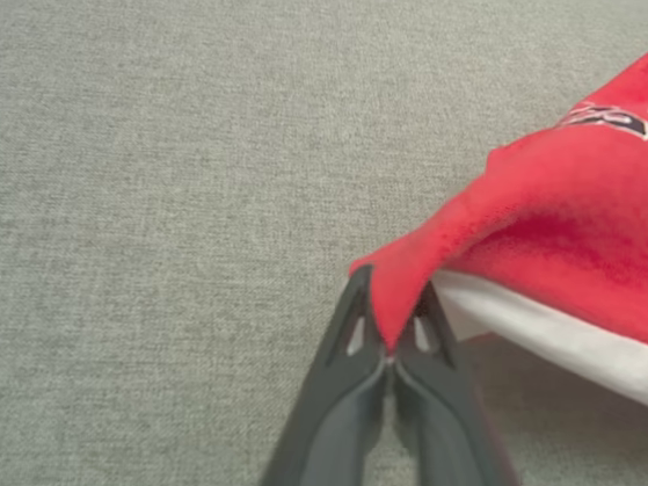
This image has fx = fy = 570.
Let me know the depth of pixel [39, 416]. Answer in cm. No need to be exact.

Roughly 14 centimeters.

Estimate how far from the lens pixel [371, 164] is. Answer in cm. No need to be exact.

It's about 20 centimeters away.

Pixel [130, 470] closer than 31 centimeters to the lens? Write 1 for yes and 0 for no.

1

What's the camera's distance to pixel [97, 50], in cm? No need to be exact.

23 centimeters, roughly.

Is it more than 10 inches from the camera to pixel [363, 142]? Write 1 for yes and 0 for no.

0

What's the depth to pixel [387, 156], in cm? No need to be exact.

Somewhere near 20 centimeters.

